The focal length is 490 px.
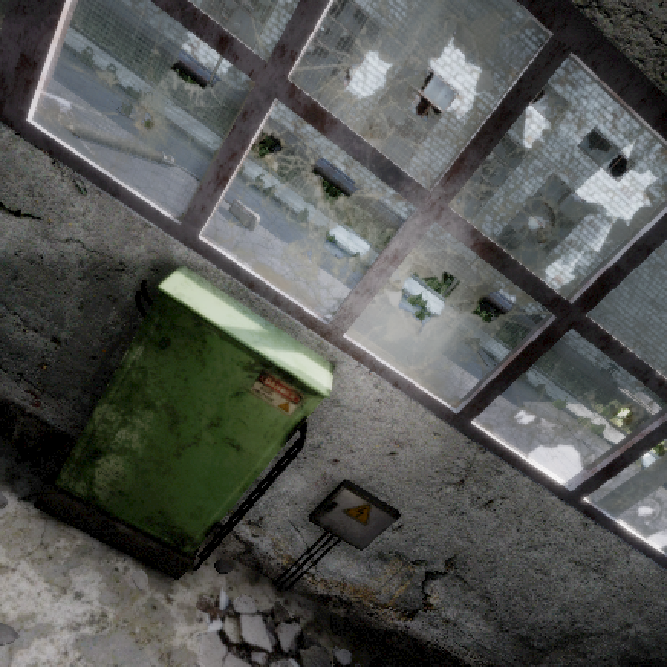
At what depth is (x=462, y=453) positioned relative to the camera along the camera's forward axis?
412 centimetres

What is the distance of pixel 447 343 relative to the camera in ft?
54.8

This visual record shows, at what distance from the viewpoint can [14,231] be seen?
11.8 ft

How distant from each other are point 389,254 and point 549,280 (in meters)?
26.7

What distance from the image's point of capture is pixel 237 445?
3.68 meters

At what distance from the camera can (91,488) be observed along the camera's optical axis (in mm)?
3966

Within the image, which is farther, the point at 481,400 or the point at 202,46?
the point at 202,46

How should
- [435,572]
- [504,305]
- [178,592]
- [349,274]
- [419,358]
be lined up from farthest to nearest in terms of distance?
[504,305]
[349,274]
[419,358]
[435,572]
[178,592]

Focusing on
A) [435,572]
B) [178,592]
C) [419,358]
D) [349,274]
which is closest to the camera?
[178,592]

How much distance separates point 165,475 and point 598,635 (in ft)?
15.5

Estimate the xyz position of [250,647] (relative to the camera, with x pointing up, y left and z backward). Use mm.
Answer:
(-2869, 761, -4220)

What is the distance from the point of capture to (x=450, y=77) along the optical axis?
78.7 feet

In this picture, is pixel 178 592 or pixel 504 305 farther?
pixel 504 305

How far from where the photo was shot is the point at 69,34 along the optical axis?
57.0ft

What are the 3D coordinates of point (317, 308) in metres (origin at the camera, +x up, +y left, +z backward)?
(0.56, 0.40, -11.93)

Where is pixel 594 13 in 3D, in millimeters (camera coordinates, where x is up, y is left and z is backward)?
(1743, -1428, -2875)

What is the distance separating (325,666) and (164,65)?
79.1ft

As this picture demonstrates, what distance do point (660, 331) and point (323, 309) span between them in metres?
24.7

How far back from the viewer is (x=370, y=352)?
12.8ft

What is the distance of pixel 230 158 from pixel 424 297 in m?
17.1

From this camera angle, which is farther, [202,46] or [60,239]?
[202,46]

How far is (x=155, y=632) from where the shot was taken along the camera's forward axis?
385cm

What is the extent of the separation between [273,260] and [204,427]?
931 centimetres
